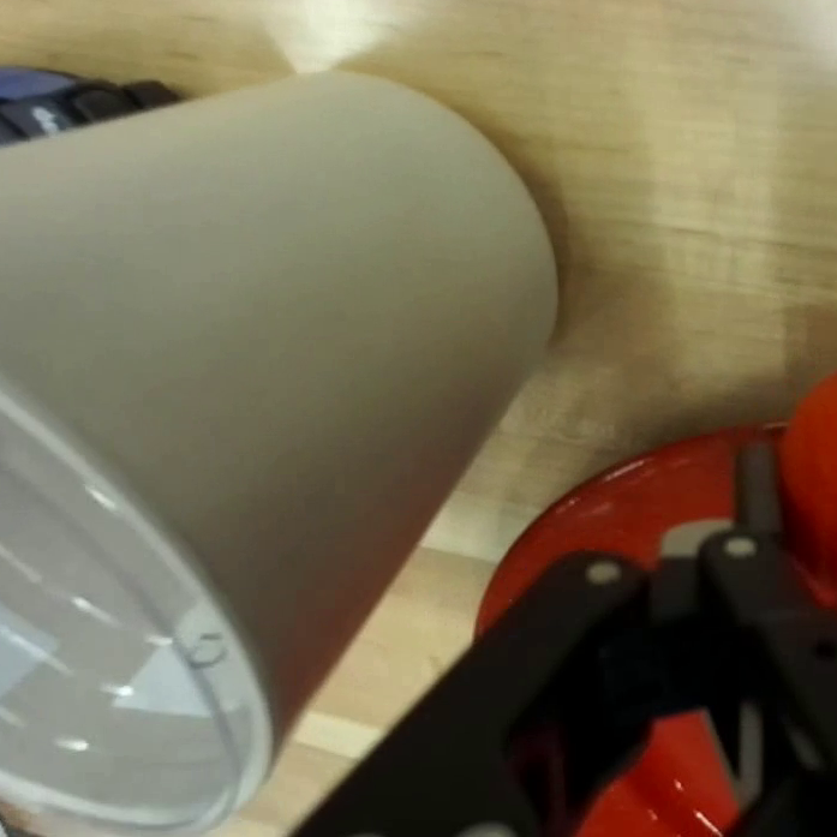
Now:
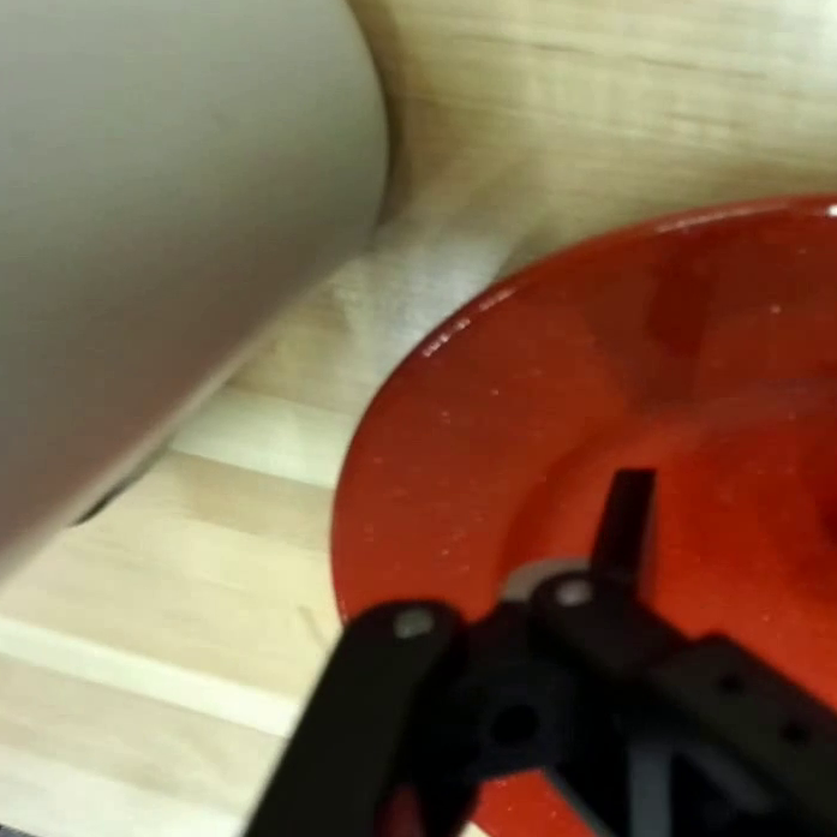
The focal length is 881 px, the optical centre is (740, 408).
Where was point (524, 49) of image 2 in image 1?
[665, 232]
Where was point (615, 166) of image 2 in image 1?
[731, 314]
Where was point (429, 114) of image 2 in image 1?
[587, 275]
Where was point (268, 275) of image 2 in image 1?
[491, 411]
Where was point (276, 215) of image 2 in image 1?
[500, 369]
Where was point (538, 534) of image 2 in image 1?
hidden
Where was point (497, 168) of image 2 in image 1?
[638, 314]
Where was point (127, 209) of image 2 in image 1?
[435, 385]
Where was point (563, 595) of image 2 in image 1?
on the gripper
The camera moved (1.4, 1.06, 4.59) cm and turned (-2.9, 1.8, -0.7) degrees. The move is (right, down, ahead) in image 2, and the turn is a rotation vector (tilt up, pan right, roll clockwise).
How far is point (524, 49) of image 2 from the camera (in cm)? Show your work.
In image 1: (665, 232)
Lens distortion: small
Without the rotation = (665, 232) rotated by (2.9, -1.8, 0.7) degrees = (638, 183)
Shift in y = 183 − 49 = 134 px
Pixels from centre = 183 − 408 = -225 px
Depth = (focal length × move down − pixels from centre × move ahead) / shift = (881 × 1.06 − (-225) × 4.59) / 134 = (933.86 − (-1032.75)) / 134 = 1966.61 / 134 = 14.7 cm
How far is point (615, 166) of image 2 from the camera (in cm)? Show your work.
In image 1: (731, 314)
Lens distortion: small
Without the rotation = (731, 314) rotated by (2.9, -1.8, 0.7) degrees = (705, 268)
Shift in y = 268 − 166 = 102 px
Pixels from centre = 268 − 408 = -140 px
Depth = (focal length × move down − pixels from centre × move ahead) / shift = (881 × 1.06 − (-140) × 4.59) / 102 = (933.86 − (-642.6)) / 102 = 1576.46 / 102 = 15.5 cm
